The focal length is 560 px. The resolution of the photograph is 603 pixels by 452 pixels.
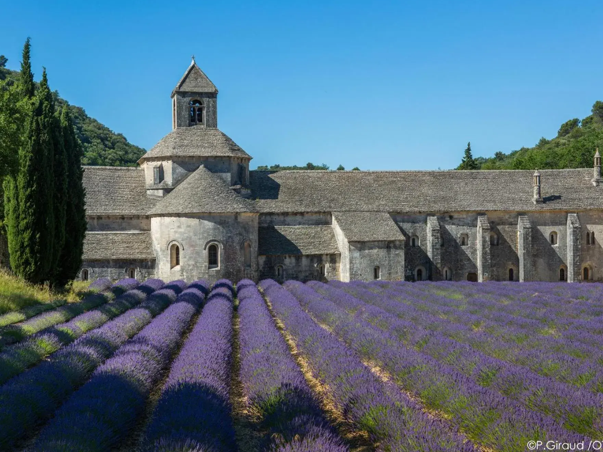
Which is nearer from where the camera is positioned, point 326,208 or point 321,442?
point 321,442

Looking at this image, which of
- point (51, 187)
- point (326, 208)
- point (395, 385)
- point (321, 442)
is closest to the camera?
point (321, 442)

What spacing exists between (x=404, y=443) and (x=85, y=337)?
9030 mm

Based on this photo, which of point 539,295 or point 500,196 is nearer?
point 539,295

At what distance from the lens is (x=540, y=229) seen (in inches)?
1487

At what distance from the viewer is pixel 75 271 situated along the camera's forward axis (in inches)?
968

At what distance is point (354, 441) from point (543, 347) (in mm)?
6251

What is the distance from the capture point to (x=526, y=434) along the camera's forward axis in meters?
6.42

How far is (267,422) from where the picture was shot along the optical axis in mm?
7687

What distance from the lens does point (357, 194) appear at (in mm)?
37638

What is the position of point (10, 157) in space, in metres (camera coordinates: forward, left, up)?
(22.01, 11.37, 2.69)

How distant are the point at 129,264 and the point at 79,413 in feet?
84.7

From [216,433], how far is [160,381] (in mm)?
4854

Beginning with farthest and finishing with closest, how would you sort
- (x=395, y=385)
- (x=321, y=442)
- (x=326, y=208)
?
(x=326, y=208), (x=395, y=385), (x=321, y=442)

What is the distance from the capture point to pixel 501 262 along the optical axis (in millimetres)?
37624

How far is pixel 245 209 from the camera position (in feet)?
103

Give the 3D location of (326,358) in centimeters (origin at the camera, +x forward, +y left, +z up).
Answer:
(1085, -49, -259)

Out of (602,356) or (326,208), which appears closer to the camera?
(602,356)

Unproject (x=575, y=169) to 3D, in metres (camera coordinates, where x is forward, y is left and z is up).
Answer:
(41.87, -20.72, 4.23)

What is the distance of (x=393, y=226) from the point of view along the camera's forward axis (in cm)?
3455

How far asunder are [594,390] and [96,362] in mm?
8927

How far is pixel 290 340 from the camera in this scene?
1571 centimetres

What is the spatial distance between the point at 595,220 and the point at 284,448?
125 ft
